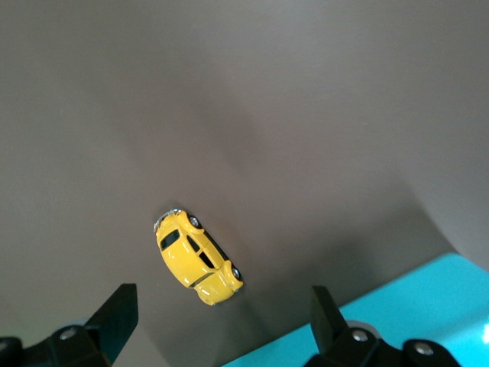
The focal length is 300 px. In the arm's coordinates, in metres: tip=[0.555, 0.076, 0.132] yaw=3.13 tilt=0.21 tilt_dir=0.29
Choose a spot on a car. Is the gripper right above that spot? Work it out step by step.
Car: pixel (198, 256)
Spot straight below the gripper: (259, 223)
Offset right in the picture ≈ -0.054 m
Offset up in the picture ≈ -0.026 m
Picture right, in the arm's axes = (cos(yaw), sin(yaw)) = (cos(3.13), sin(3.13)) = (-1.000, 0.012)
Picture up, in the arm's axes = (-sin(yaw), cos(yaw)) = (-0.012, -1.000)
Move = offset right * picture right + offset up * picture up = -0.054 * (-1.000, 0.012) + (-0.026) * (-0.012, -1.000) = (0.054, 0.025) m
Goal = tip + move = (0.555, 0.076) + (0.054, 0.025) = (0.609, 0.101) m
Length of the move = sqrt(0.054^2 + 0.025^2) = 0.060 m
Lined up (within 0.02 m)? 0.060 >= 0.02, so no
